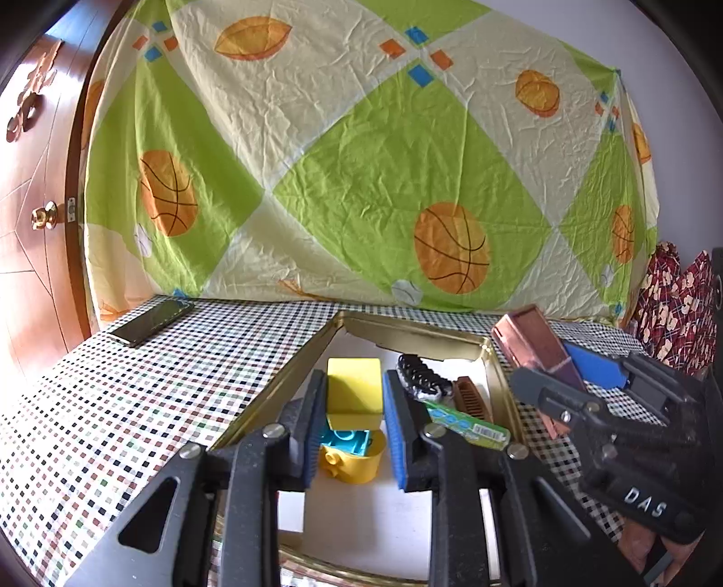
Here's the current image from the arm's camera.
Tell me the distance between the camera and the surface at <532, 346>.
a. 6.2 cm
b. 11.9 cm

b

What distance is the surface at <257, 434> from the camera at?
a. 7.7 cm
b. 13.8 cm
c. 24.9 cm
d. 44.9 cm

a

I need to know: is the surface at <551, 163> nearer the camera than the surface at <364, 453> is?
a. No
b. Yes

a

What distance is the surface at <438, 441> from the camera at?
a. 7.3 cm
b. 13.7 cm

a

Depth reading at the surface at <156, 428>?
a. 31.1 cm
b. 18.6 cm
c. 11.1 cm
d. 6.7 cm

b

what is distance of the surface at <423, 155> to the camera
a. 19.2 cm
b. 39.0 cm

b

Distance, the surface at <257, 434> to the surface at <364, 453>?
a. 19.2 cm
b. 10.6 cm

b

